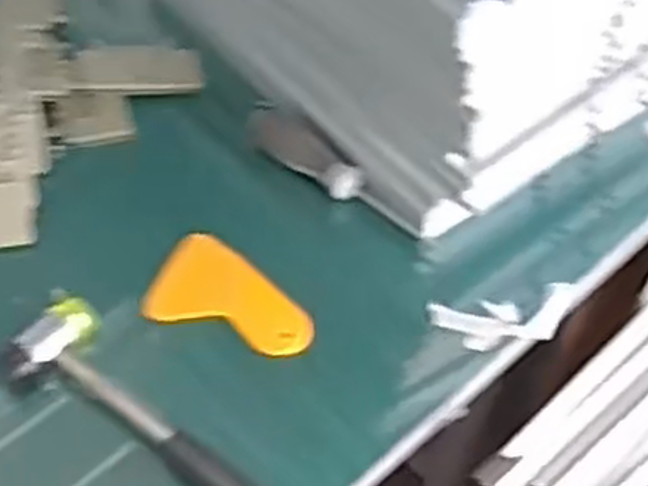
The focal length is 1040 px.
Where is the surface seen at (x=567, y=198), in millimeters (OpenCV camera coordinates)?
(180, -33, 767)

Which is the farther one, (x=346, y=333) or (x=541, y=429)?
(x=346, y=333)

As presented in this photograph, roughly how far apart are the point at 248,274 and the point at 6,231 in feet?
0.522

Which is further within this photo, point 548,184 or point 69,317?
point 548,184

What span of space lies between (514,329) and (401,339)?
183mm

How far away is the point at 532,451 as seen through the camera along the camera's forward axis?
758mm

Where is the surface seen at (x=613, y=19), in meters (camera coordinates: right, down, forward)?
(0.169, -0.130, 0.613)

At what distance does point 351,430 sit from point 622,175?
0.979 feet

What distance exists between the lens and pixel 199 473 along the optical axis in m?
0.558

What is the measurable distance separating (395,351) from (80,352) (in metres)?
0.294

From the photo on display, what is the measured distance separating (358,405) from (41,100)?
350mm

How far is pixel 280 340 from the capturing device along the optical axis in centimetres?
62.5

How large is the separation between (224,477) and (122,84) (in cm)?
31.5

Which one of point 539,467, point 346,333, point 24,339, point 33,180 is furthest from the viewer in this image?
point 346,333

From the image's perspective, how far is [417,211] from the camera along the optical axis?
0.671 metres

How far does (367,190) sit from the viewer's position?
27.50 inches

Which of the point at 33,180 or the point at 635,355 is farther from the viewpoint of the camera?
the point at 635,355

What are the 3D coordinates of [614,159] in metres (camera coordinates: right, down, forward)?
(0.216, -0.061, 0.773)

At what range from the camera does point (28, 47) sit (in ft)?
2.463

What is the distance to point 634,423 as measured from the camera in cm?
77.8

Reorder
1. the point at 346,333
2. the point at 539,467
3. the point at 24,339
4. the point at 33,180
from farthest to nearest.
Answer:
the point at 346,333
the point at 539,467
the point at 33,180
the point at 24,339

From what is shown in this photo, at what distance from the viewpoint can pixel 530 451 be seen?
0.758 meters

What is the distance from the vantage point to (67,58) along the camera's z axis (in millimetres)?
752
